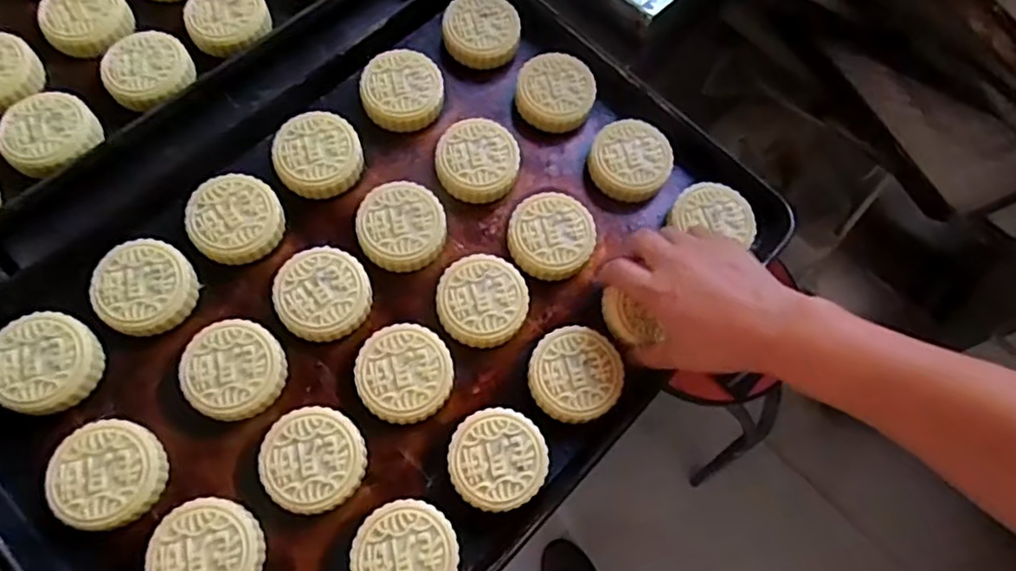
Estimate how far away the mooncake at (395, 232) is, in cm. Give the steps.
Opposite edges: (354, 227), (447, 227)
Actual span ≈ 7.6 cm
Span in pixels = 447 − 354 = 93 px
Focal length ≈ 650 px
Distance from the camera = focal length × actual span / span in pixels = 650 × 7.6 / 93 = 53.1 cm
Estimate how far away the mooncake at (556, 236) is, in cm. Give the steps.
Opposite edges: (506, 236), (596, 236)
Actual span ≈ 7.6 cm
Span in pixels = 596 − 506 = 90 px
Distance from the camera = focal length × actual span / span in pixels = 650 × 7.6 / 90 = 54.9 cm
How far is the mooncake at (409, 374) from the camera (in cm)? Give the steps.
Opposite edges: (403, 323), (403, 424)
Actual span ≈ 7.8 cm
Span in pixels = 424 − 323 = 101 px
Distance from the camera = focal length × actual span / span in pixels = 650 × 7.8 / 101 = 50.2 cm
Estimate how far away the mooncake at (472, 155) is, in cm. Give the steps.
Opposite edges: (434, 159), (521, 159)
Actual span ≈ 7.5 cm
Span in pixels = 521 − 434 = 87 px
Distance from the camera = focal length × actual span / span in pixels = 650 × 7.5 / 87 = 56.0 cm
